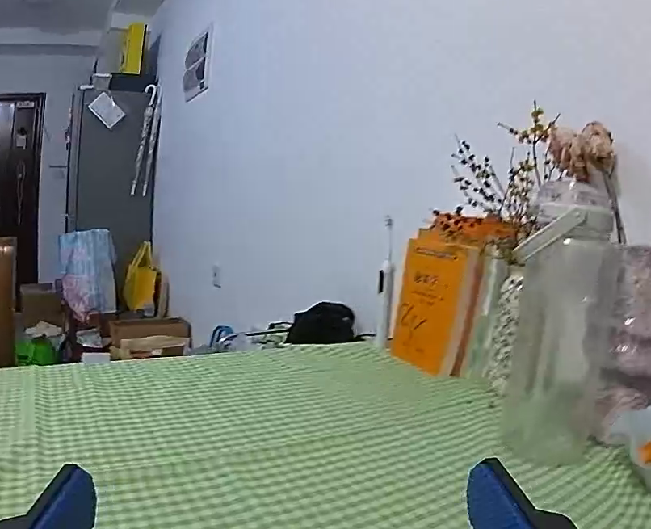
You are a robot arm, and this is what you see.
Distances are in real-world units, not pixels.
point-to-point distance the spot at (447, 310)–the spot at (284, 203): 85 cm
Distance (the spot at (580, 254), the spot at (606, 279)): 5 cm
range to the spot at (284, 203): 152 cm
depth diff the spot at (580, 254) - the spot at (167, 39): -236 cm
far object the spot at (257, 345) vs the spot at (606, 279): the spot at (257, 345)
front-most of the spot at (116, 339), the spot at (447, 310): the spot at (447, 310)
